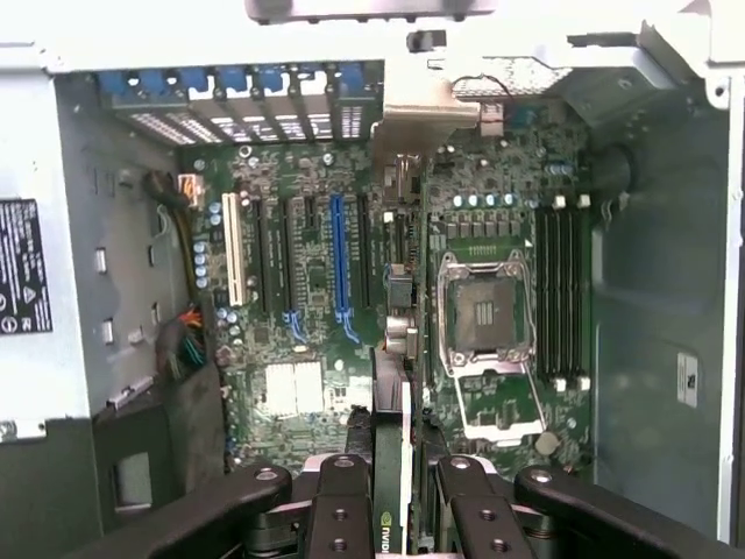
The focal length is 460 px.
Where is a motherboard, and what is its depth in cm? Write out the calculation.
Pixel: (306, 253)
Opposite edges: (215, 329), (588, 281)
Apparent size = sqrt((588 - 215)^2 + (329 - 281)^2) = 376 px
Real size ≈ 30.6 cm
Distance from the camera = focal length * real size / apparent size = 460 * 30.6 / 376 = 37.4 cm
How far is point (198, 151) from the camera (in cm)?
35.3
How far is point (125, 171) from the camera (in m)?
0.27
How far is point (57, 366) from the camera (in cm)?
22.1
